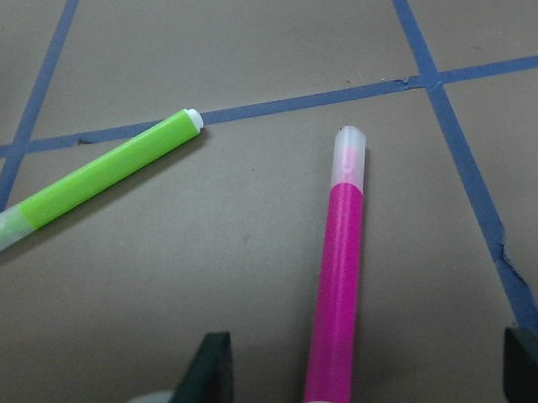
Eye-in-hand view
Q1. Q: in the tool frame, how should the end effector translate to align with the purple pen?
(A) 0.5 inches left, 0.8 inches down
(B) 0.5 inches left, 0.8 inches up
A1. A

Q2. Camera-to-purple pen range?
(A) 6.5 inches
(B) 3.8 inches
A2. A

